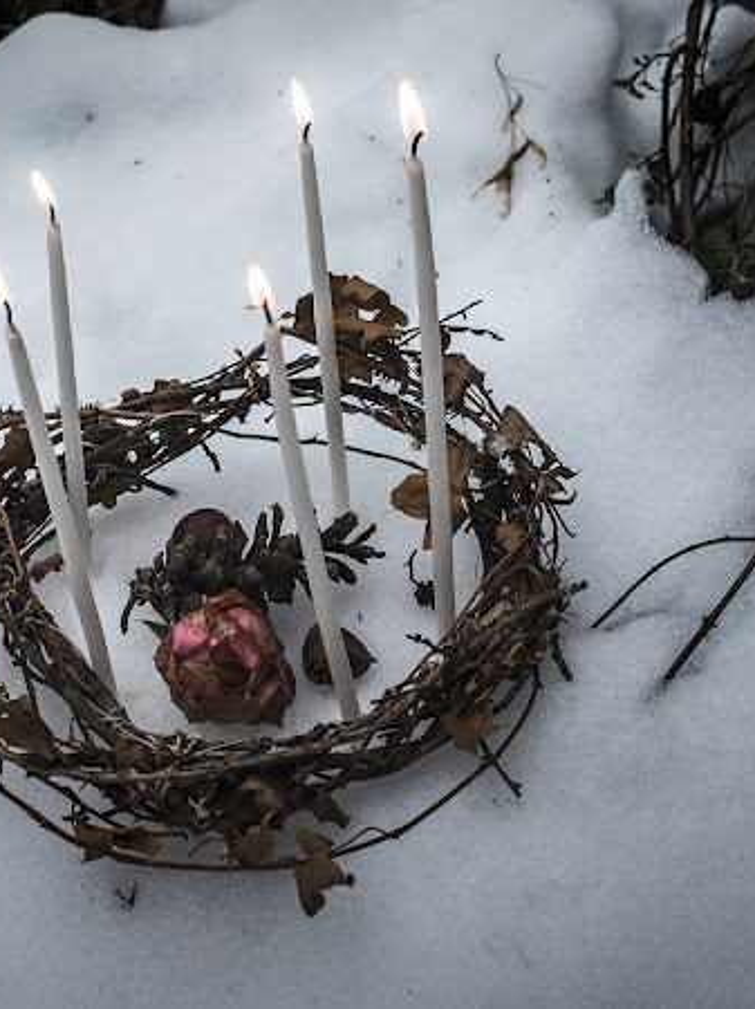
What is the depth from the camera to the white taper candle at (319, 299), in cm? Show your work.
Edges: (300, 83), (342, 514)
Physical size across the line of sight ≈ 14.8 cm
Size in pixels = √((342 − 300)² + (514 − 83)²) = 433 px
Focal length ≈ 1750 px
Distance = focal length × physical size / size in pixels = 1750 × 14.8 / 433 = 59.8 cm
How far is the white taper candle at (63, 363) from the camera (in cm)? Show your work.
Edges: (44, 177), (85, 552)
Physical size across the line of sight ≈ 13.2 cm
Size in pixels = √((85 − 44)² + (552 − 177)²) = 377 px
Distance = focal length × physical size / size in pixels = 1750 × 13.2 / 377 = 61.3 cm
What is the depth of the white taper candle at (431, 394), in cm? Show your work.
Edges: (410, 83), (448, 632)
Physical size across the line of sight ≈ 17.5 cm
Size in pixels = √((448 − 410)² + (632 − 83)²) = 550 px
Distance = focal length × physical size / size in pixels = 1750 × 17.5 / 550 = 55.7 cm
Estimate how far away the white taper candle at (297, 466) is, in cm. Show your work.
Edges: (254, 266), (349, 721)
Physical size across the line of sight ≈ 14.7 cm
Size in pixels = √((349 − 254)² + (721 − 266)²) = 465 px
Distance = focal length × physical size / size in pixels = 1750 × 14.7 / 465 = 55.3 cm
